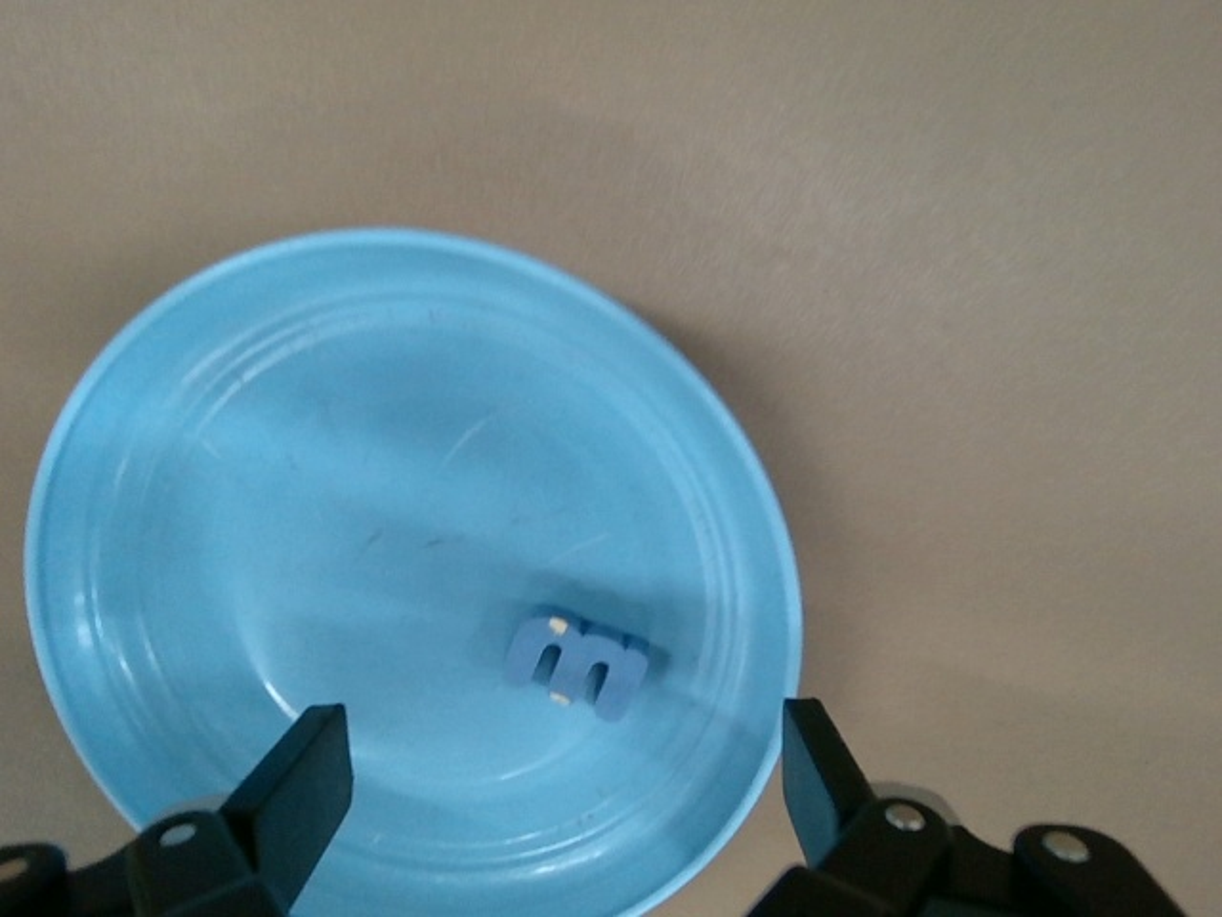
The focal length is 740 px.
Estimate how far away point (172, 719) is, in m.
0.209
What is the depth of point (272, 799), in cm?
11.8
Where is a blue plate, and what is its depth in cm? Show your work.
Pixel: (367, 449)
Edge pixels: (27, 573), (795, 573)
Apparent size = 795 - 27 = 768 px
True size ≈ 19.3 cm
Distance = focal length * true size / apparent size = 740 * 19.3 / 768 = 18.6 cm
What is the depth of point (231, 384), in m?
0.192
